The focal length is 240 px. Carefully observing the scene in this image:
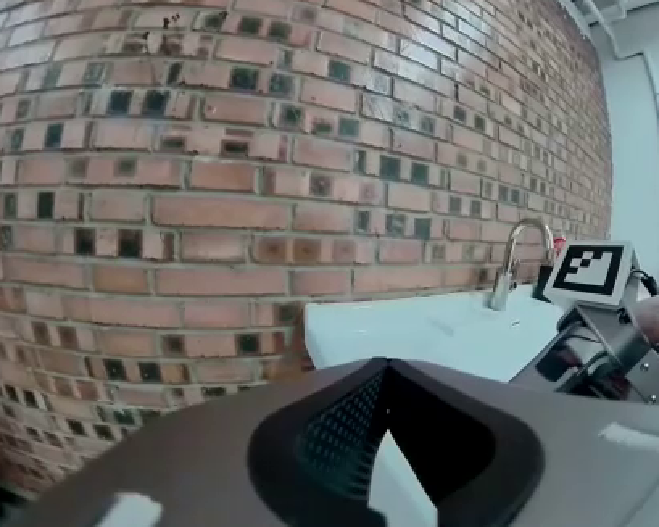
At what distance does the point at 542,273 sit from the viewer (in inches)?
24.04

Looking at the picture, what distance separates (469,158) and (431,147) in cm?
13.3

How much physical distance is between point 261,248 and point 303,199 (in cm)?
11.8

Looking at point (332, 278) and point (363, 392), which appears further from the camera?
point (332, 278)

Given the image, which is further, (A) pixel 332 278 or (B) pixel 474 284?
(B) pixel 474 284

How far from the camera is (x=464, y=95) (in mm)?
484

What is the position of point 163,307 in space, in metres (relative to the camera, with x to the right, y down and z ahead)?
(-0.300, 0.081, 0.416)

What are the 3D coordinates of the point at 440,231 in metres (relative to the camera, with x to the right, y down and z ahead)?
(0.265, -0.076, 0.536)

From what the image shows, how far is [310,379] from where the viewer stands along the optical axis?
0.308ft

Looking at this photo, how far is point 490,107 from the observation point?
510mm

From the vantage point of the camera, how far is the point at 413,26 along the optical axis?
413 mm

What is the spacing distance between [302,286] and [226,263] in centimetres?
14.3

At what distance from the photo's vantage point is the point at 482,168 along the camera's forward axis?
0.537 m

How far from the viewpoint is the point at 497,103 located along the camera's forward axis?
51.4 cm

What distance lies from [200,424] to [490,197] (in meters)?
0.731

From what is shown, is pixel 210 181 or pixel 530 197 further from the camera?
pixel 530 197

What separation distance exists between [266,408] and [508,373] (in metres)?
0.433

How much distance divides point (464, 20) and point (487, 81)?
0.695 ft

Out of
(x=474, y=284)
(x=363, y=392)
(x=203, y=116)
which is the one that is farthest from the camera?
(x=474, y=284)

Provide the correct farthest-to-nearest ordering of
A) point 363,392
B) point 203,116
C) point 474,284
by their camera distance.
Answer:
point 474,284
point 203,116
point 363,392

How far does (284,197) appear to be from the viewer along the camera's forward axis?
0.435m

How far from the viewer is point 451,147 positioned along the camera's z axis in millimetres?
501

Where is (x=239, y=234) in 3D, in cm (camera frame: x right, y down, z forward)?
(-16.0, -4.9, 42.8)
